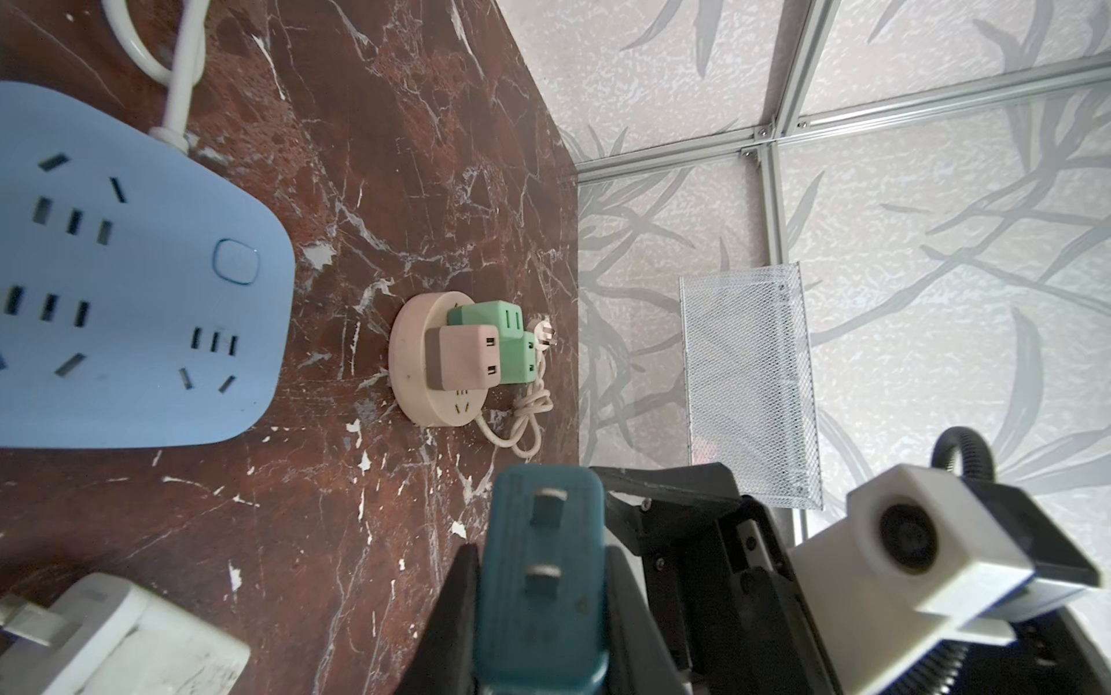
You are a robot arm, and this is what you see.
Verify: width of the plug near (460, 348) > 30 mm? (Y/N)
Y
Find the distance between the round beige socket near (434, 409) and the camera. Answer in a sentence.
The distance between the camera and the round beige socket near (434, 409) comes out to 279 mm.
I'd like the distance from the camera to the plug near (460, 348). Answer in a sentence.
In camera coordinates, the plug near (460, 348) has a depth of 259 mm.
